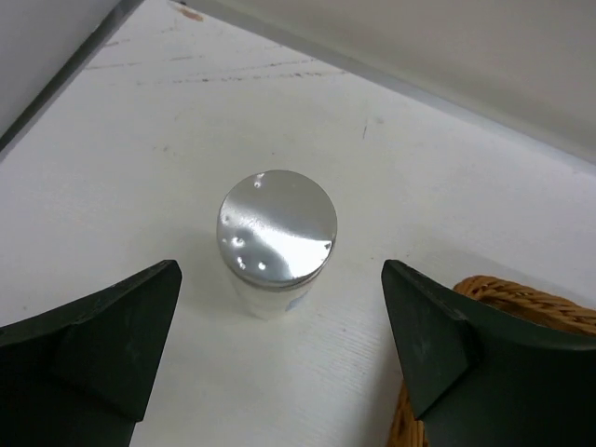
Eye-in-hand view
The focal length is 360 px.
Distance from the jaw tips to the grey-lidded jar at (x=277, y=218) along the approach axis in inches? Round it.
1
